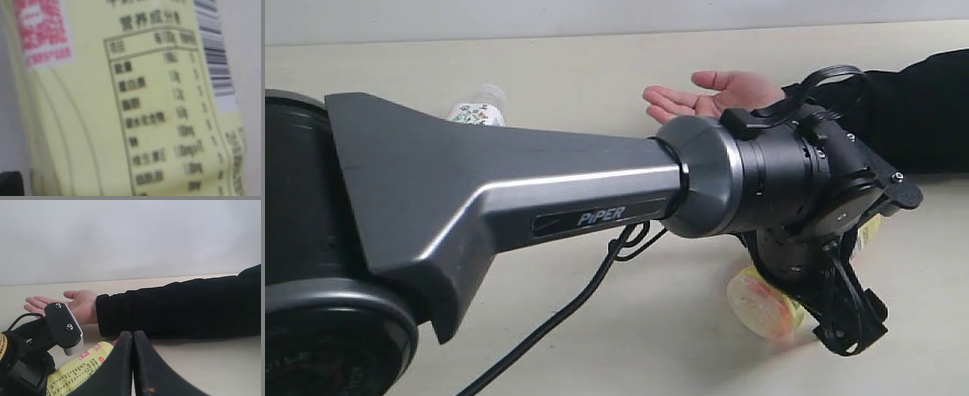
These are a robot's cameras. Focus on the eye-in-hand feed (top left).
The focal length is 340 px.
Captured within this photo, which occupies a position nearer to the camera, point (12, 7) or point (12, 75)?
point (12, 7)

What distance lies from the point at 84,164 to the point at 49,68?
0.072 feet

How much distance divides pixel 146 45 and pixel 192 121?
0.062 ft

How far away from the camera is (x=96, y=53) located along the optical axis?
7.4cm

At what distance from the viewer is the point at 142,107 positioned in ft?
0.236

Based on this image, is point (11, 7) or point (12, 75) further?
point (12, 75)

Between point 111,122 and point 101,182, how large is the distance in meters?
0.013

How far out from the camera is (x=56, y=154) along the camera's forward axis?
0.076m

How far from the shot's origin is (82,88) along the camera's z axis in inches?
2.93

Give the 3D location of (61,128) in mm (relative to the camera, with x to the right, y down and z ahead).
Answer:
(-15, 6, 75)

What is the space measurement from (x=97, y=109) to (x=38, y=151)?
19 millimetres

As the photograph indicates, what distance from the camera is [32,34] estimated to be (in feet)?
0.256

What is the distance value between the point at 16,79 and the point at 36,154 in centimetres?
2.1

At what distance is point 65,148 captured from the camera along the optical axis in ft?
0.245

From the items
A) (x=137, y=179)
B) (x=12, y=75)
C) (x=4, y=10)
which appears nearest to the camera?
(x=137, y=179)

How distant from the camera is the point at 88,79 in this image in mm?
74

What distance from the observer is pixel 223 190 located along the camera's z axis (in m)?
0.076

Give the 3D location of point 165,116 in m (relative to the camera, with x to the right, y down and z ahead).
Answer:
(0.007, 0.004, 0.072)

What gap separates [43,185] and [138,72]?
0.034 m

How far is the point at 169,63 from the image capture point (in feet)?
0.242

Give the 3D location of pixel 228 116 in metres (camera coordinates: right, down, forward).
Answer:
(0.024, 0.005, 0.084)

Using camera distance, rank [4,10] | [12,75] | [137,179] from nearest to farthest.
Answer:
[137,179] → [4,10] → [12,75]

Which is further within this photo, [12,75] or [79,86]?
[12,75]
